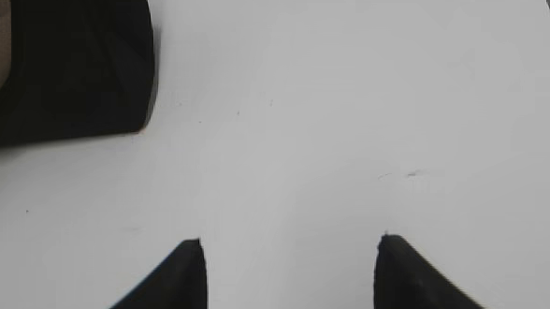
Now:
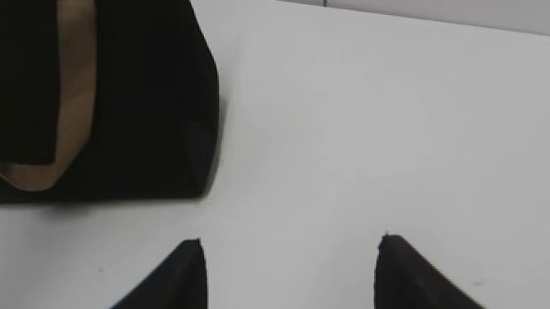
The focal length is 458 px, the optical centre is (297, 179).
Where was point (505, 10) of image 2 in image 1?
out of view
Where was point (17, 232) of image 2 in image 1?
out of view
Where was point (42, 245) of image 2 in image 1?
out of view
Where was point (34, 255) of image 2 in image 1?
out of view
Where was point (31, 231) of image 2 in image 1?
out of view
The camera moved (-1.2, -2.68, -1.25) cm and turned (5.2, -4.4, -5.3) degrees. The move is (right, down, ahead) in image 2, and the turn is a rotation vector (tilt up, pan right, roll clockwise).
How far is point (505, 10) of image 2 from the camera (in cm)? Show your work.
Same point in image 1: out of view, so can't triangulate
Estimated depth ≈ 50.0 cm
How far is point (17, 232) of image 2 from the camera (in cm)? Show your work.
Same point in image 1: out of view, so can't triangulate
Estimated depth ≈ 34.5 cm
